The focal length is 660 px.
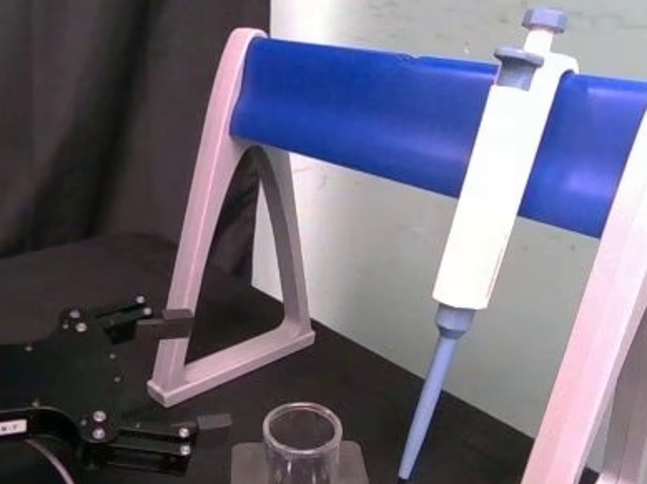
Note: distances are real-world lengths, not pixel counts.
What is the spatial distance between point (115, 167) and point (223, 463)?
1.540 ft

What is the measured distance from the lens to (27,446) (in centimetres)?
42.8

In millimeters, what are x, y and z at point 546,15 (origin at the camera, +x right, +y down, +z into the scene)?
(96, -99, 299)

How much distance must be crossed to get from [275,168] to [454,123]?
0.182 meters

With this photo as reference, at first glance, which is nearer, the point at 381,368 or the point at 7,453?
the point at 7,453

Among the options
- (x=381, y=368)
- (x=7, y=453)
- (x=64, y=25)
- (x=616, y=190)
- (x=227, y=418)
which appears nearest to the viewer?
(x=616, y=190)

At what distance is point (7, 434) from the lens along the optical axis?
0.980ft

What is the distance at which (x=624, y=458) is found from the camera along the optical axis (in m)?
0.415

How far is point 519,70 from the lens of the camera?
29.5 cm

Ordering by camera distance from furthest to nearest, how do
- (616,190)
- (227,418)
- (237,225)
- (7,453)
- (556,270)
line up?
(237,225), (556,270), (7,453), (227,418), (616,190)

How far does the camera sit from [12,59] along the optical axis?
0.666 m

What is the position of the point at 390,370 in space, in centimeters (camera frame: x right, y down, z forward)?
(5.6, 11.1, 57.5)

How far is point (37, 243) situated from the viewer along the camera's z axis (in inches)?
29.03

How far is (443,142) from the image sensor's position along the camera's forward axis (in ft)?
1.164

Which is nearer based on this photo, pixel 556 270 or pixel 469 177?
pixel 469 177

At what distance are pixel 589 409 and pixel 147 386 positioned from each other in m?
0.340

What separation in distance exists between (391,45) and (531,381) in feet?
1.502

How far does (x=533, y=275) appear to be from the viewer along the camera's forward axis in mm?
798

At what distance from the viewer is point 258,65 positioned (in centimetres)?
44.0

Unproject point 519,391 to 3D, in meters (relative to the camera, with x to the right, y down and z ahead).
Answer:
(0.245, 0.189, 0.855)

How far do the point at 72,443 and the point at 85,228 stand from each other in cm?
51.6

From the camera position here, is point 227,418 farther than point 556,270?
No

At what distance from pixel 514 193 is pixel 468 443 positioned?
25.3cm
